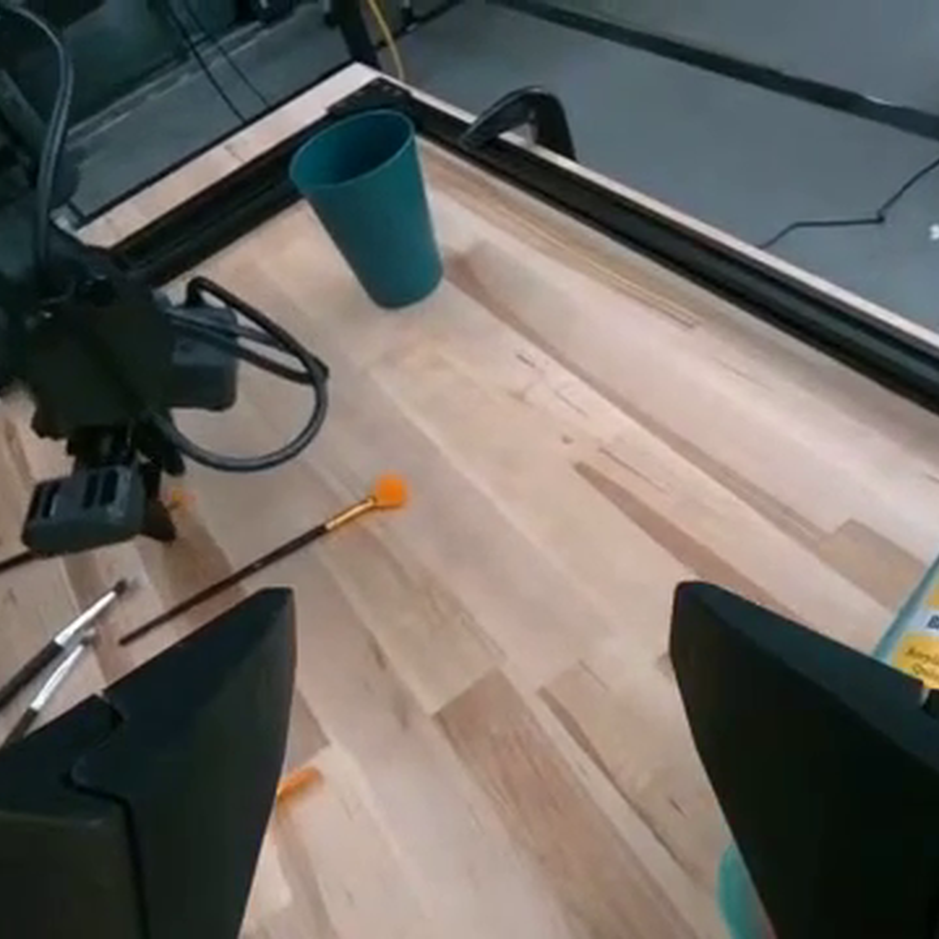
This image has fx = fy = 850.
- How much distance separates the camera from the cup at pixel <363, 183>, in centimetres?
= 50.2
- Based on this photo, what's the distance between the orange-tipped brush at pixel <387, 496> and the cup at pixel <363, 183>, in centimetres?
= 18.8
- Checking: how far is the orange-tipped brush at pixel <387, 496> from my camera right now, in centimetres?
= 47.2
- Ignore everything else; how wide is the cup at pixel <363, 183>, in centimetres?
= 6.7
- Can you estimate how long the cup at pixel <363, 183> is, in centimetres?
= 12.4
